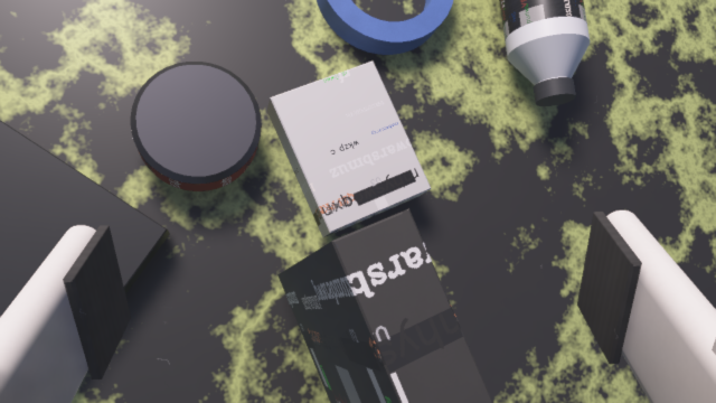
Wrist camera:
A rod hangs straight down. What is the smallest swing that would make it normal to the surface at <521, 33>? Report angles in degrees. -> 65 deg
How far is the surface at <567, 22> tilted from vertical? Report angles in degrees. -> 90 deg
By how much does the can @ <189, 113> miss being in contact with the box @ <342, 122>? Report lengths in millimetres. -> 10 mm
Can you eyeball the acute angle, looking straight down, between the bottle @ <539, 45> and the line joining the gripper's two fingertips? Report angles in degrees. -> 86 deg
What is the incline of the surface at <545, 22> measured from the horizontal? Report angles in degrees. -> 31 deg
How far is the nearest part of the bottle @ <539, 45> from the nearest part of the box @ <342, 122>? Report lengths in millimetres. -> 107 mm
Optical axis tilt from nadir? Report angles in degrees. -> 16 deg
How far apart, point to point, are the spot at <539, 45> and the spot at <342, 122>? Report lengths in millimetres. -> 159 mm
